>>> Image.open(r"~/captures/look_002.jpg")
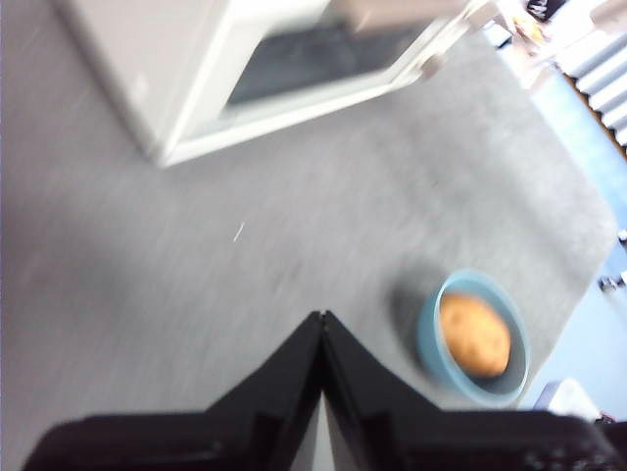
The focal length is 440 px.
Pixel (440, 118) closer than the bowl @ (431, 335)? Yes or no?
No
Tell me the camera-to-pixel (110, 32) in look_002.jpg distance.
13.0 in
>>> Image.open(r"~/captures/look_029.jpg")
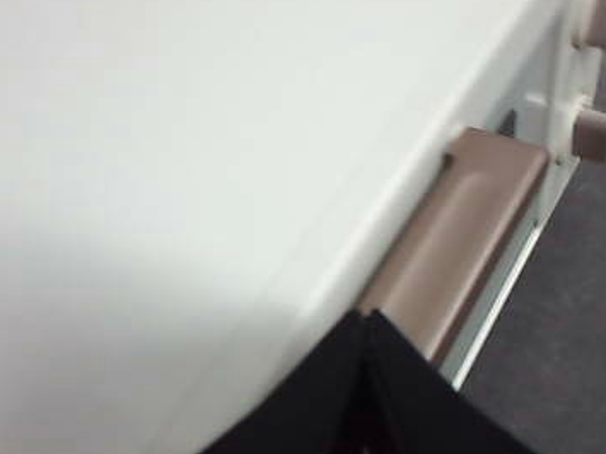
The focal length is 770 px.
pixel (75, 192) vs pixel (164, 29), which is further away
Pixel (164, 29)
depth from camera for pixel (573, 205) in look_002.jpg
28.4 in
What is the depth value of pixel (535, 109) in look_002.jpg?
31.0 in
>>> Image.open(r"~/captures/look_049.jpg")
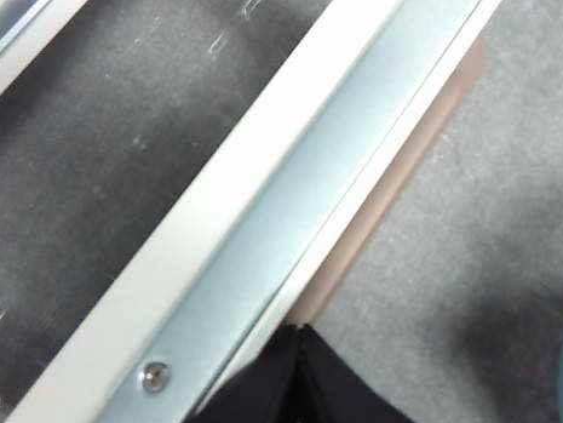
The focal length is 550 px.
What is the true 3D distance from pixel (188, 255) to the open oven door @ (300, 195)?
1.0 in
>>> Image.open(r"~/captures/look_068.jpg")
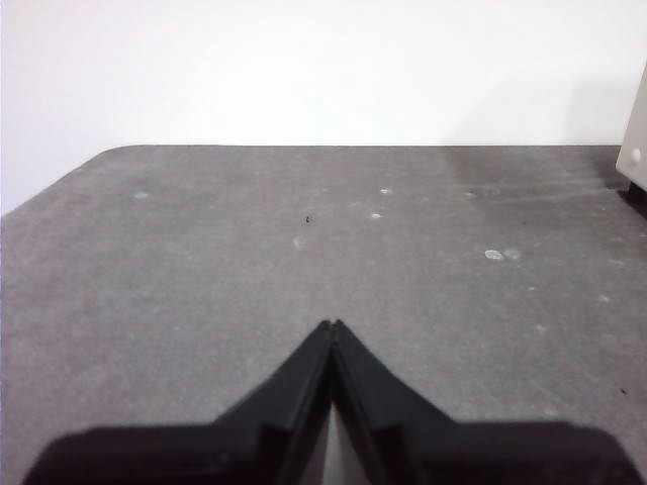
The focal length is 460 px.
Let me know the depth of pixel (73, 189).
22.7 in
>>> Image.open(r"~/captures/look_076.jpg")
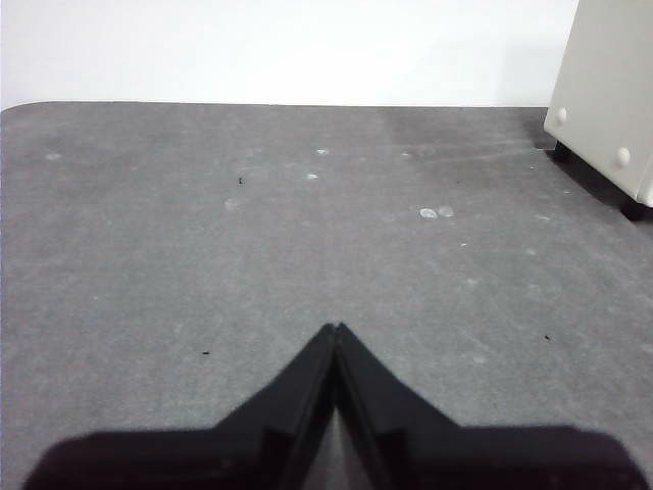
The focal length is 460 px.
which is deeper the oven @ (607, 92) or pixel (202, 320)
The oven @ (607, 92)
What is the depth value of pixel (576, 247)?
15.6 in
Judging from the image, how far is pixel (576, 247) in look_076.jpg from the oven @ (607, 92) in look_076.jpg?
6.7 in
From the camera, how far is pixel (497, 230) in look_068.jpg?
18.7 in
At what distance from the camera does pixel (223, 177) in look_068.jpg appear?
24.1 in
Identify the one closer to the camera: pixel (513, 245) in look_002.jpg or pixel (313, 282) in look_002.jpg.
Pixel (313, 282) in look_002.jpg
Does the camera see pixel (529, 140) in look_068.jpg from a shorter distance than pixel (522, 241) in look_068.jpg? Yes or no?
No
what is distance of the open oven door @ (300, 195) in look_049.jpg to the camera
4.5 in
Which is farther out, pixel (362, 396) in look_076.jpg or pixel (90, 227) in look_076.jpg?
Pixel (90, 227) in look_076.jpg
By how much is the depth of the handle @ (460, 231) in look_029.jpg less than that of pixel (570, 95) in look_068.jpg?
19.3 in
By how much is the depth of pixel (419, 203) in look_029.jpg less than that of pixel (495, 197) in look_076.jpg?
10.3 in
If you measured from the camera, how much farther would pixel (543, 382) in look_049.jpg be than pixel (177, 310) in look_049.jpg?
3.4 in
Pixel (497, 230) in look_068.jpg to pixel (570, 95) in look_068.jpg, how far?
13.9 in
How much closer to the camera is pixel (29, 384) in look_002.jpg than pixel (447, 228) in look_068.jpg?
8.0 in
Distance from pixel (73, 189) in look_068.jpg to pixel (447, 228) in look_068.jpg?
18.0 in
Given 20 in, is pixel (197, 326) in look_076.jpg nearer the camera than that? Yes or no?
Yes
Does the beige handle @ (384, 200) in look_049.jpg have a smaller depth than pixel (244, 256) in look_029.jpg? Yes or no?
Yes
